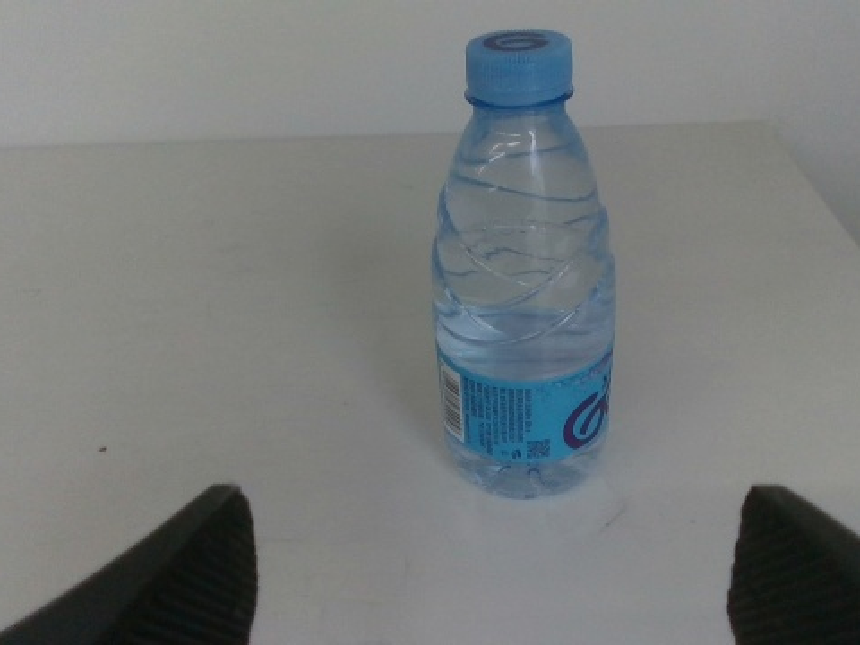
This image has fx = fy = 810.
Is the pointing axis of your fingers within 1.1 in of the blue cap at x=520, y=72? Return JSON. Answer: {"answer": false}
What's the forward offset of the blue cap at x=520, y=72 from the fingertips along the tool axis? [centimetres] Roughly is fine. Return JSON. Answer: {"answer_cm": 14}
